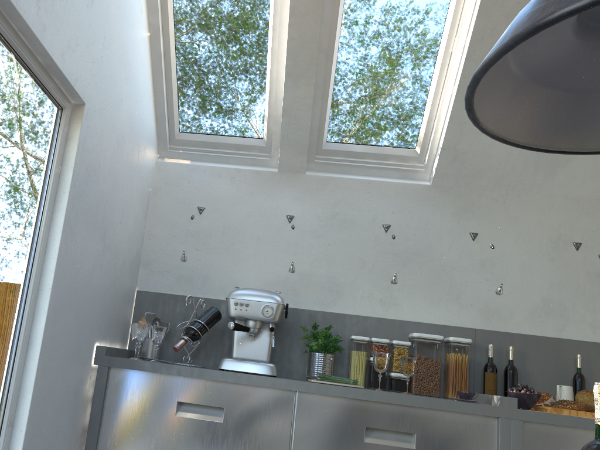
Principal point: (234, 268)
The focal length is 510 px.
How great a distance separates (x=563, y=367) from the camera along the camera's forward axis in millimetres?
2971

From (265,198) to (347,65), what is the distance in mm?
941

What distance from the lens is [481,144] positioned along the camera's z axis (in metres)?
3.06

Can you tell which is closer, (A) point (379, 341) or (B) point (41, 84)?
(B) point (41, 84)

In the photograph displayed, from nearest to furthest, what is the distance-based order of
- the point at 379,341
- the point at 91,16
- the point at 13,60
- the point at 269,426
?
the point at 13,60 → the point at 91,16 → the point at 269,426 → the point at 379,341

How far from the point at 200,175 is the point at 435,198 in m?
1.51

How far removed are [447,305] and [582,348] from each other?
78cm

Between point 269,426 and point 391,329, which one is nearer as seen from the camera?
point 269,426

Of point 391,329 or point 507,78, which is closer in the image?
point 507,78

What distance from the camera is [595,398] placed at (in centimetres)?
94

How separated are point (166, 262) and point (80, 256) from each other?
0.98 metres

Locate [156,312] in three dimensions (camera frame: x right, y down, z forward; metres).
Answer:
(-0.51, 0.28, 3.23)

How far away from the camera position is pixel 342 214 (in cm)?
327

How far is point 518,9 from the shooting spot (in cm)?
263

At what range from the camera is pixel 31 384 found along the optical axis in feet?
6.65

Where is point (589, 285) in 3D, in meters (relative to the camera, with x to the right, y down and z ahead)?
(2.10, 0.10, 3.06)

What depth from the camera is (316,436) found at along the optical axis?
250cm

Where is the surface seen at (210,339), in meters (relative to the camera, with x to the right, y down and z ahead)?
(-0.17, 0.44, 3.17)

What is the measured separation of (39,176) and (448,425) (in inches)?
84.9

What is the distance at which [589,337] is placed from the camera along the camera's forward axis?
3.00 m

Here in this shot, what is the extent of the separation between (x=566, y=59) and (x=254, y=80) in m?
2.58

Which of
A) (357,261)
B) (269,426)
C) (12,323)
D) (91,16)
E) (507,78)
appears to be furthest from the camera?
(357,261)

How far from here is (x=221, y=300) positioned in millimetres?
3209
